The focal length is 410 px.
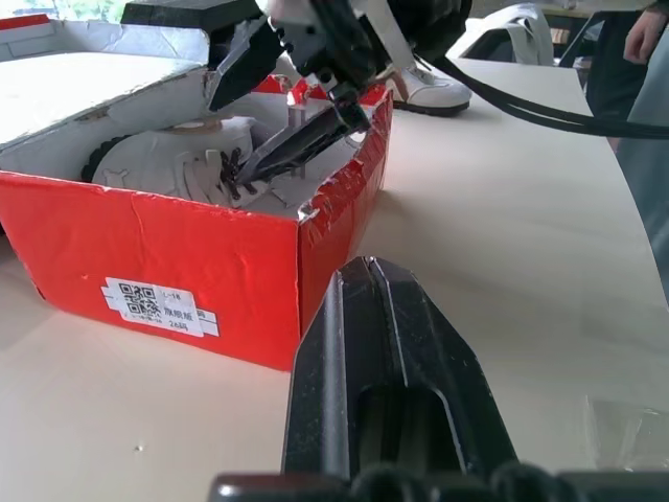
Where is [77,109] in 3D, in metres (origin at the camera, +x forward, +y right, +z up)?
(0.222, -0.141, 0.080)

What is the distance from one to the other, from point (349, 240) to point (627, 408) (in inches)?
5.89

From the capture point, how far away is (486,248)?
0.278 meters

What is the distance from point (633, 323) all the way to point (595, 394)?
0.065 meters

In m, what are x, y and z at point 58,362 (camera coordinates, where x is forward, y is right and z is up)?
(0.192, -0.131, -0.051)

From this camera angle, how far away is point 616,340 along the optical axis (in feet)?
0.712

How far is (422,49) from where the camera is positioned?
7.70 inches

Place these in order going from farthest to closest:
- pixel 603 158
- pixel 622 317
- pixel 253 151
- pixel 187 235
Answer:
pixel 603 158
pixel 253 151
pixel 622 317
pixel 187 235

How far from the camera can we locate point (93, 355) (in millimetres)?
196

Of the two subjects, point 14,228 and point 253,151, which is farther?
point 253,151

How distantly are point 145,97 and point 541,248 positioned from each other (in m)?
0.282

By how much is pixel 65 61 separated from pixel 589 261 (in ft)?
1.373

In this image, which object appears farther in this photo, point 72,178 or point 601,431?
point 72,178

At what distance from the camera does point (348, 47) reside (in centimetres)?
18.3

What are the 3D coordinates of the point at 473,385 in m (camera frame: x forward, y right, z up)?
(0.061, 0.020, -0.019)

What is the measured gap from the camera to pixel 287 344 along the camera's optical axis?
0.180 metres

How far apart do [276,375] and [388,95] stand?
184mm

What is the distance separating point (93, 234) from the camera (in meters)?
0.176

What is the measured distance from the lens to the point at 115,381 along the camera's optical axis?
185 mm

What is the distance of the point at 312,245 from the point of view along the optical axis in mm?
158

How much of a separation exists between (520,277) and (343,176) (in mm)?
143

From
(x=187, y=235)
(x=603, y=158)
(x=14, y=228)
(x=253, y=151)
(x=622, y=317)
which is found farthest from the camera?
(x=603, y=158)
